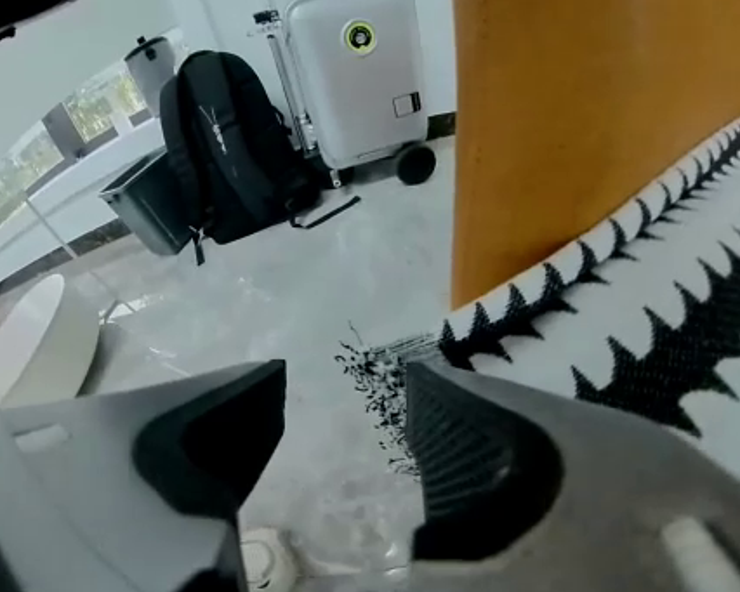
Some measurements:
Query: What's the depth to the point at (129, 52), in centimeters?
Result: 40.0
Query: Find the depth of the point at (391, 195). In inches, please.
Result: 28.0
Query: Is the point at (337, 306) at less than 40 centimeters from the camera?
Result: Nope
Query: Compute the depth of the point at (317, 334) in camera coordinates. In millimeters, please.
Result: 531
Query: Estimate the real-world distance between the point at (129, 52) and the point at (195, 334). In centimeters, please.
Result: 92.8
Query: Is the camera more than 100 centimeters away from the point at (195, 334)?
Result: Nope
